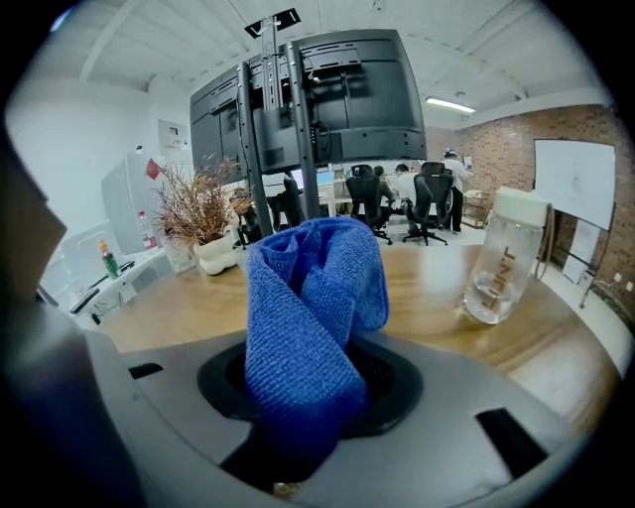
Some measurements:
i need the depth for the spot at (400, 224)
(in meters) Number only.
2.51
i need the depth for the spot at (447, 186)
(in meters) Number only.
1.39
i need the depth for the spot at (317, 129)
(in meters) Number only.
0.47
